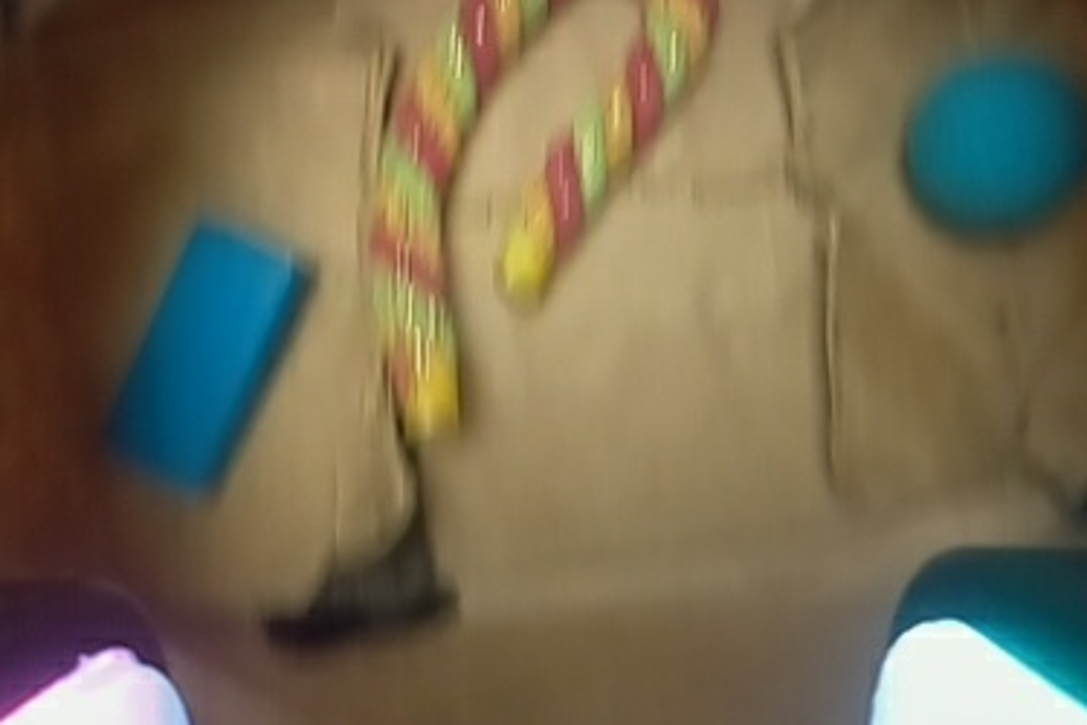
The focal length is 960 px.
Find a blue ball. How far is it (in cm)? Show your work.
Position in the image: (998, 137)
Endpoints: (998, 50), (998, 236)
Size in the image = 236 - 50 = 186 px
Physical size ≈ 4.3 cm
Distance from the camera = focal length * physical size / size in the image = 960 * 4.3 / 186 = 22.2 cm
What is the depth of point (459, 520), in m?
0.245
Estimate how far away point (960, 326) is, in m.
0.243
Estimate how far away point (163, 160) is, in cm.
24.4
